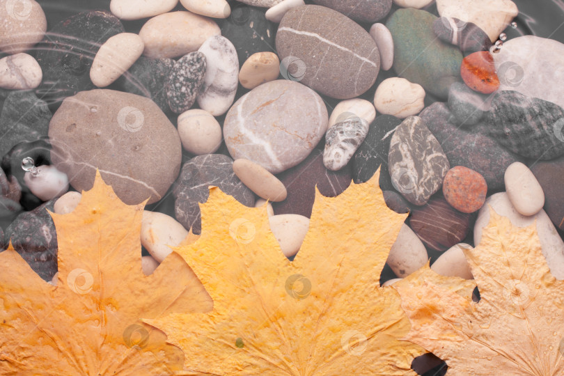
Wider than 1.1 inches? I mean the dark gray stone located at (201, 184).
Yep
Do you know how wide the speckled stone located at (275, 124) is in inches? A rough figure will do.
About 2 inches
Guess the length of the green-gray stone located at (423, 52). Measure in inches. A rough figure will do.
About 2 inches
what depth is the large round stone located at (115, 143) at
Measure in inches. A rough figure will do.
About 10 inches
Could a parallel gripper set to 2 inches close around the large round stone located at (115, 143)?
Nope
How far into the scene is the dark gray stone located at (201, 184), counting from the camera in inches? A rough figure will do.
About 10 inches
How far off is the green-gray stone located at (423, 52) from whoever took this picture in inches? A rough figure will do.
About 11 inches
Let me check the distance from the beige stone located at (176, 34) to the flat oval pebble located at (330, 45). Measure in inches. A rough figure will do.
About 3 inches
